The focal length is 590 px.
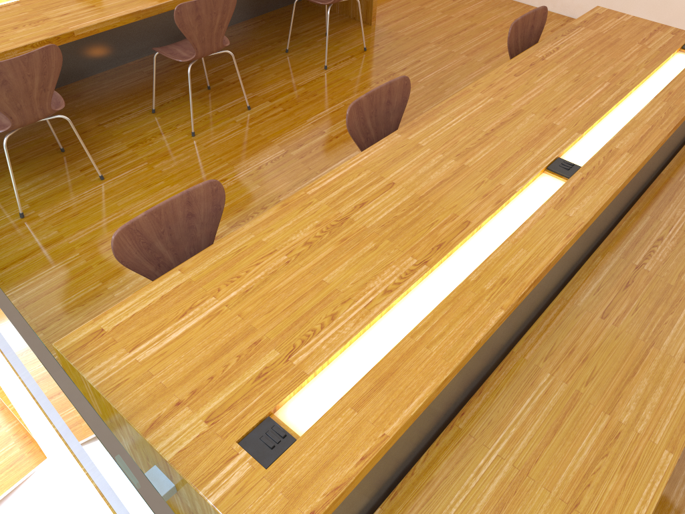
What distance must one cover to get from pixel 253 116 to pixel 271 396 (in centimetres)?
240

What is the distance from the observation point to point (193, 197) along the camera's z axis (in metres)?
1.76

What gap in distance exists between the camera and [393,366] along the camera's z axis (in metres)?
1.41

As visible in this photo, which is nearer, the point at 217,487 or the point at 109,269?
the point at 217,487

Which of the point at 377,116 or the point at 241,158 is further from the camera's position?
the point at 241,158

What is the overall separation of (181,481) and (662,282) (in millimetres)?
1749

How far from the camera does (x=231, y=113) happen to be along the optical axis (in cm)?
344

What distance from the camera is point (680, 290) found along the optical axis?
6.81 ft

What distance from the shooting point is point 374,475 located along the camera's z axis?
135 centimetres

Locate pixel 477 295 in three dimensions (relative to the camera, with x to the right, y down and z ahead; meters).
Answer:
(0.36, 0.10, 1.59)

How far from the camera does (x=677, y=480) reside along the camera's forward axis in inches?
86.5

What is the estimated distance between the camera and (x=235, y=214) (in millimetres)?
2761

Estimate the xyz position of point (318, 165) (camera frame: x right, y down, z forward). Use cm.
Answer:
(-13, -47, 308)

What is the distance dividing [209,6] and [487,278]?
6.90 feet

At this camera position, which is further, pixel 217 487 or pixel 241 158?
pixel 241 158

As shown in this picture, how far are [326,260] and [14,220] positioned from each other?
5.77 feet

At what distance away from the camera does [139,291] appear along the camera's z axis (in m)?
1.56

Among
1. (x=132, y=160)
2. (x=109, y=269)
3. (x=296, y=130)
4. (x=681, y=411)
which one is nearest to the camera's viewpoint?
(x=681, y=411)

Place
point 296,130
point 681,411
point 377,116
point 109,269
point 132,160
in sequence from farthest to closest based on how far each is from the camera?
point 296,130 > point 132,160 > point 109,269 > point 377,116 > point 681,411

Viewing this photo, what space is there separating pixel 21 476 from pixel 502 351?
4660mm

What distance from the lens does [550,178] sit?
204 centimetres

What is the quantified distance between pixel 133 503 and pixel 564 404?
3.90 feet

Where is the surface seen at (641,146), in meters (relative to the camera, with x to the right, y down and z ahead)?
(1.10, -0.40, 2.17)
